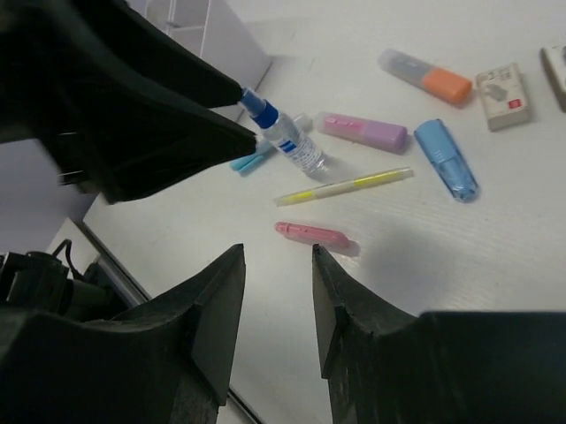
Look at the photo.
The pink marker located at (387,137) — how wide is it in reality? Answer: About 0.025 m
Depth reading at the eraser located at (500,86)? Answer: About 0.291 m
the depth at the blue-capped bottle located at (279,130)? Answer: About 0.325 m
